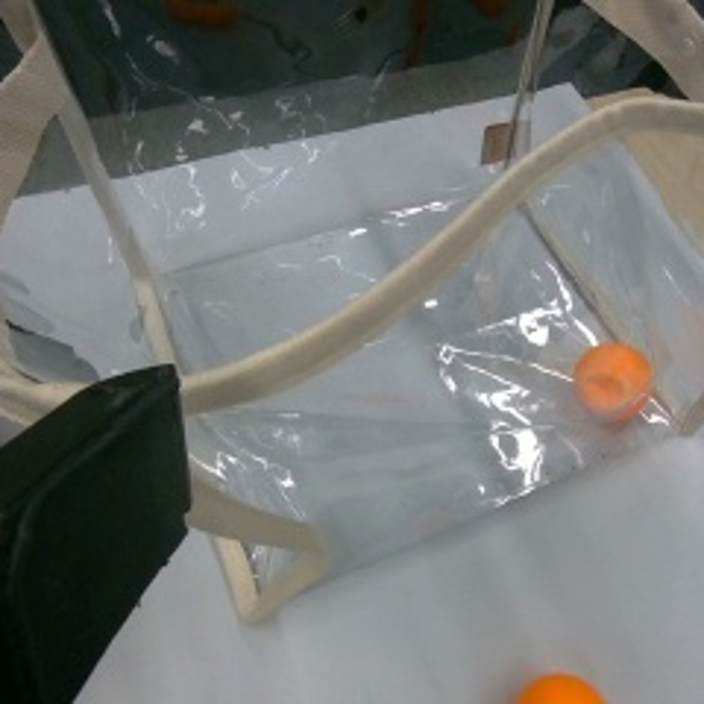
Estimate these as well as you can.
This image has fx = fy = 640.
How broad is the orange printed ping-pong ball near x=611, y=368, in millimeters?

around 36 millimeters

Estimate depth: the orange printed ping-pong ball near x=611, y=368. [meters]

around 0.319 meters

